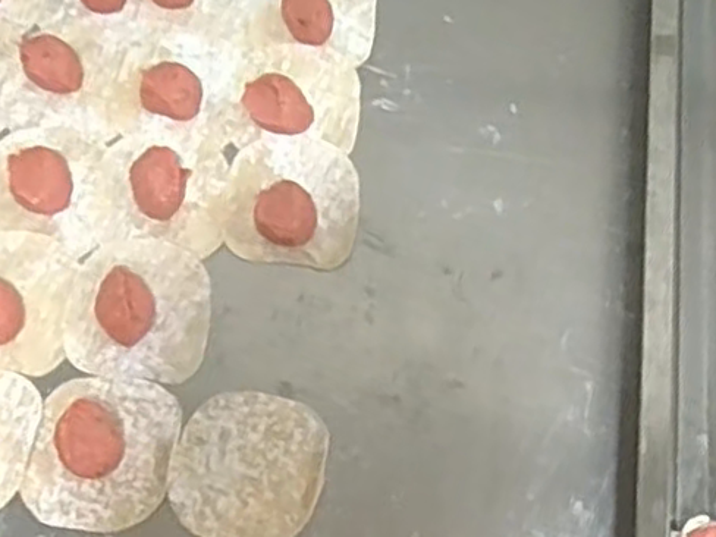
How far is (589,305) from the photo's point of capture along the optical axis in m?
0.516

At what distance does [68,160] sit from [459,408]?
268 millimetres

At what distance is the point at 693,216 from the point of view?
53.3 centimetres

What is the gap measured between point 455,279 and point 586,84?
0.510 feet

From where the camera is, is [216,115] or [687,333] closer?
[687,333]

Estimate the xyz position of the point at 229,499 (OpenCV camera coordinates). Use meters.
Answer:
(-0.065, 0.117, 0.477)

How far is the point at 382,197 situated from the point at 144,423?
0.182 meters

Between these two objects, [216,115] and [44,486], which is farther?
[216,115]

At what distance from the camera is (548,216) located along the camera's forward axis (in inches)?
21.14

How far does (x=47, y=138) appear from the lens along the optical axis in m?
0.561

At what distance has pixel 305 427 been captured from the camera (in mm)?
490

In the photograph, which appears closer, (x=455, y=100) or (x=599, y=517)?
(x=599, y=517)

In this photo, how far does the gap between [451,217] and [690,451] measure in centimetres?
18.3

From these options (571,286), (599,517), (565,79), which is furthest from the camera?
(565,79)

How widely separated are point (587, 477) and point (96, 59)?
379 mm

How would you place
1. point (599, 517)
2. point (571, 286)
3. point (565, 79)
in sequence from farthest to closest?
1. point (565, 79)
2. point (571, 286)
3. point (599, 517)

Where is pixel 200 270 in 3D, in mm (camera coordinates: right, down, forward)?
(-88, 1, 527)

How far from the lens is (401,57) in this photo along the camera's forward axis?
1.908ft

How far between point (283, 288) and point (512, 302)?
0.419 feet

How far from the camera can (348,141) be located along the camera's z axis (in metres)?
0.559

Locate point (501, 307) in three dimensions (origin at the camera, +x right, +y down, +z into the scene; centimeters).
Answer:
(7.9, 2.2, 51.6)

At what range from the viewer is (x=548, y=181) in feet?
1.793

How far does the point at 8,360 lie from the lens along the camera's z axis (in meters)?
0.511
